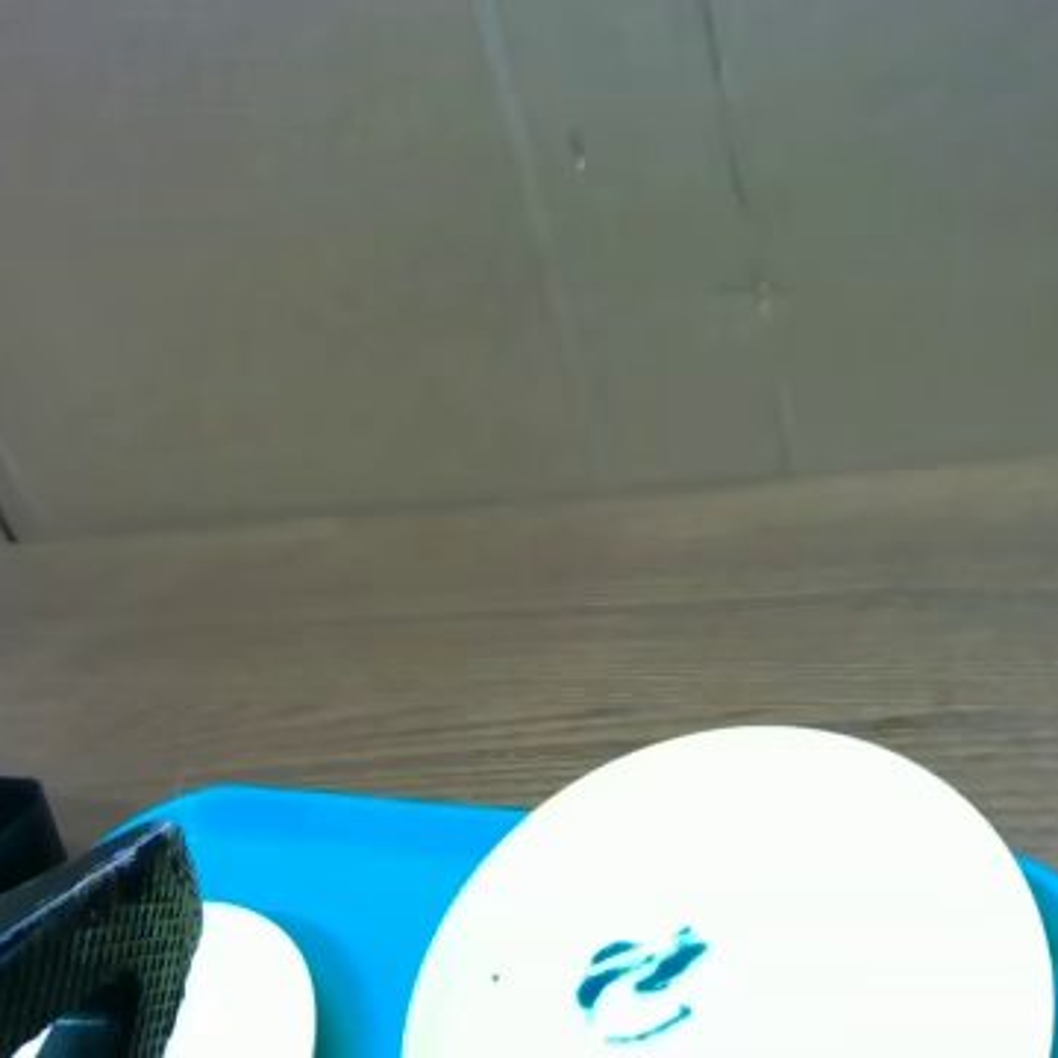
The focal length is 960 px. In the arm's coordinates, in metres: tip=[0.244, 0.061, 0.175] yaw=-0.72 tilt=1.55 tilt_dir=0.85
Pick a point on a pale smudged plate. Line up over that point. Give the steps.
Pale smudged plate: at (742, 880)
Where the gripper would land: below the image
Gap right in the image ≈ -0.009 m
Gap up in the image ≈ 0.168 m
Image right, in the arm's axes = (cos(yaw), sin(yaw)) = (cos(-0.72), sin(-0.72)) = (0.752, -0.659)
Image up, in the arm's axes = (-sin(yaw), cos(yaw)) = (0.659, 0.752)
Move = gap right * image right + gap up * image up = -0.009 * (0.752, -0.659) + 0.168 * (0.659, 0.752) = (0.104, 0.132) m
Target = tip + move = (0.244, 0.061) + (0.104, 0.132) = (0.348, 0.193) m
Distance to move = sqrt(0.104^2 + 0.132^2) = 0.168 m
Lined up already (within 0.02 m)? 0.168 >= 0.02, so no
